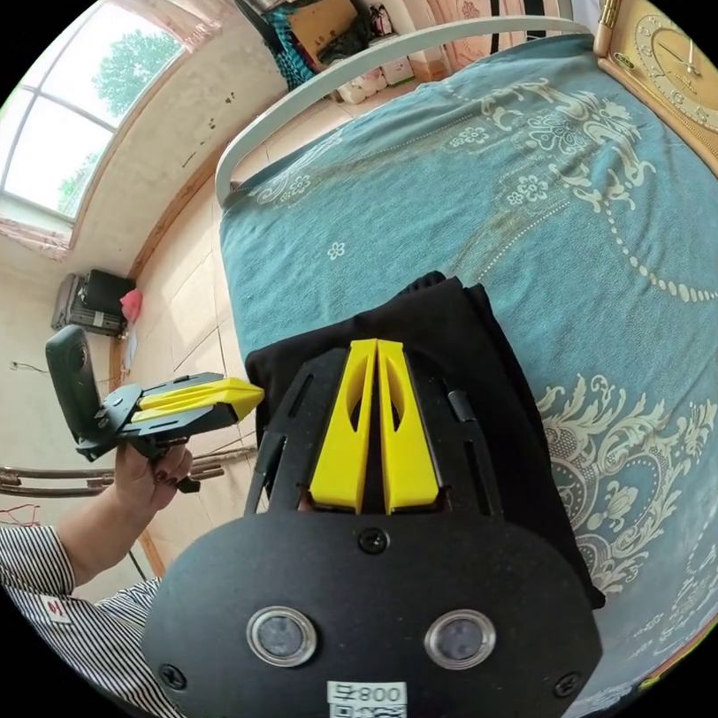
Operator: what's the gap in depth from point column 278, row 322 to point column 217, row 329
Robot: About 120.0 cm further away.
Operator: I want to know how far point column 523, row 157 is from the camera.
Robot: Roughly 23.5 cm from the viewpoint.
Operator: What's the distance to point column 280, row 556 from the camera position?
Robot: Estimated at 4.4 cm.
Operator: Hey, which is nearer the camera, point column 309, row 259 or point column 181, row 201?
Robot: Pretty sure it's point column 309, row 259.
Operator: I need the actual distance from point column 181, row 201 to point column 280, row 556, not the on-screen one.
Robot: Close to 381.7 cm.
